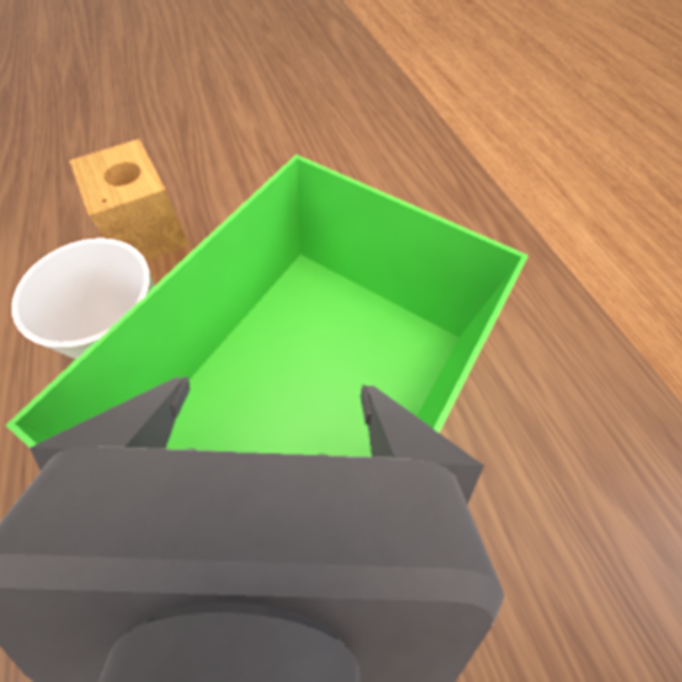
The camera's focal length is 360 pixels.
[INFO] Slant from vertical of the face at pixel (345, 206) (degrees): 0 degrees
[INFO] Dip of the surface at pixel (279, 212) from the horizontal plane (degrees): 90 degrees
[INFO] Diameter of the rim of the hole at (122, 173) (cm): 3.3 centimeters
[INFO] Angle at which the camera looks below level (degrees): 62 degrees
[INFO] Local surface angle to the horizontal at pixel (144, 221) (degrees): 90 degrees
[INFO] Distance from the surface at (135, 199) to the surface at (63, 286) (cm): 9.6 centimeters
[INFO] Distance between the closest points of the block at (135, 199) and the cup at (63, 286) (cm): 4.9 centimeters
